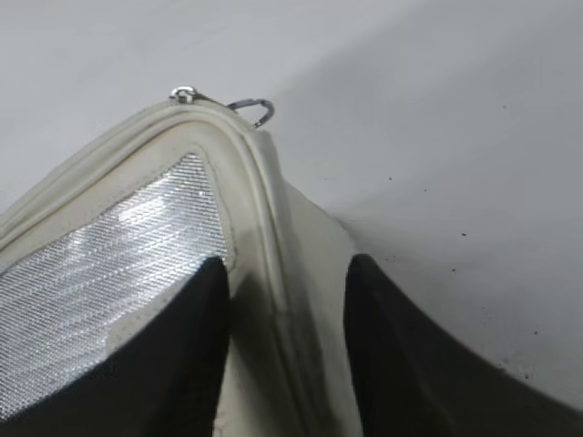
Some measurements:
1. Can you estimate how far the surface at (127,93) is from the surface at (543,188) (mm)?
They're about 265 millimetres apart.
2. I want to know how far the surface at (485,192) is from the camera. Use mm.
203 millimetres.
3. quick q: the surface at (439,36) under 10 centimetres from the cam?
No
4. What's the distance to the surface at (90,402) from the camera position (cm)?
The camera is 6.3 centimetres from the surface at (90,402).
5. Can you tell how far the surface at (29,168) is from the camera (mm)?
Depth: 334 millimetres.
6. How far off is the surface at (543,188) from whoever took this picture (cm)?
I'd say 19.5 centimetres.
